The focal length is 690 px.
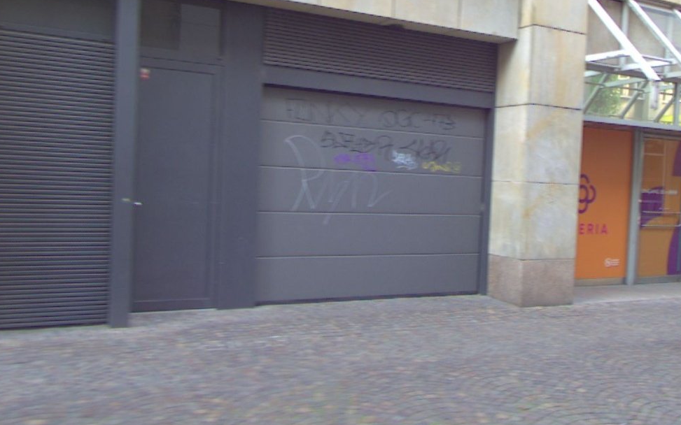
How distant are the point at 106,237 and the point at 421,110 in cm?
391

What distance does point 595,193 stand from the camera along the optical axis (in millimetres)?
10028

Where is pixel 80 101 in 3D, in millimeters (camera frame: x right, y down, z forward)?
(-2282, -947, 6196)

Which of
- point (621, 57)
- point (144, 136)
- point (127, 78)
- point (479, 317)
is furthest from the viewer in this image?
point (621, 57)

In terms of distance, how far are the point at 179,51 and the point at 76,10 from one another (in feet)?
3.31

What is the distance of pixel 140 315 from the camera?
6.73 meters

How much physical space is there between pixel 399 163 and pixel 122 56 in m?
3.43

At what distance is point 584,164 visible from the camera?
9.90 metres

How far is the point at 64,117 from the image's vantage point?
243 inches

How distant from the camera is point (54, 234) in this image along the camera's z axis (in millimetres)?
6208

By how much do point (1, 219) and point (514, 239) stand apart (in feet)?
17.8

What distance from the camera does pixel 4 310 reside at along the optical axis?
19.9 ft

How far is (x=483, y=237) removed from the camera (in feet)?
28.4

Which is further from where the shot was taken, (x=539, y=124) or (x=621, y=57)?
(x=621, y=57)

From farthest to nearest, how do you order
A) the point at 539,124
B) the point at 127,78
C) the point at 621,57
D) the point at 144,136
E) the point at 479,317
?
1. the point at 621,57
2. the point at 539,124
3. the point at 479,317
4. the point at 144,136
5. the point at 127,78

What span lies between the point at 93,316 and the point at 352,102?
3.52m

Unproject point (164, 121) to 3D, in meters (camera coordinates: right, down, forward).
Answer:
(-1.73, -0.86, 6.91)

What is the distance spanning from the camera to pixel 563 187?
27.5ft

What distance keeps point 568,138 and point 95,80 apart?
17.7 feet

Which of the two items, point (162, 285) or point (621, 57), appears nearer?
point (162, 285)

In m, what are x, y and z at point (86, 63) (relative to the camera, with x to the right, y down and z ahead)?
(-2.24, -1.28, 6.22)

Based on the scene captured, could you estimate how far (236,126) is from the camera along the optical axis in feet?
23.5

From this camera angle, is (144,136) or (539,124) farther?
(539,124)
